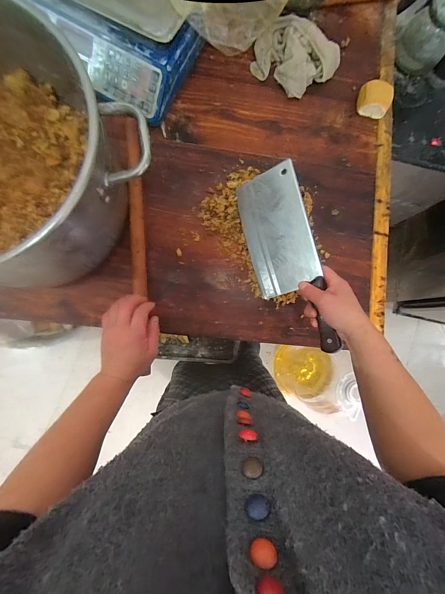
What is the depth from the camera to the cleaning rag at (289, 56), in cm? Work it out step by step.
Edge pixels: (267, 30), (324, 82)
Actual size across the view ≈ 16.0 cm
Apparent size = sqrt((324 - 267)^2 + (82 - 30)^2) = 77 px
Focal length ≈ 260 px
Depth = focal length * actual size / apparent size = 260 * 16.0 / 77 = 54.0 cm
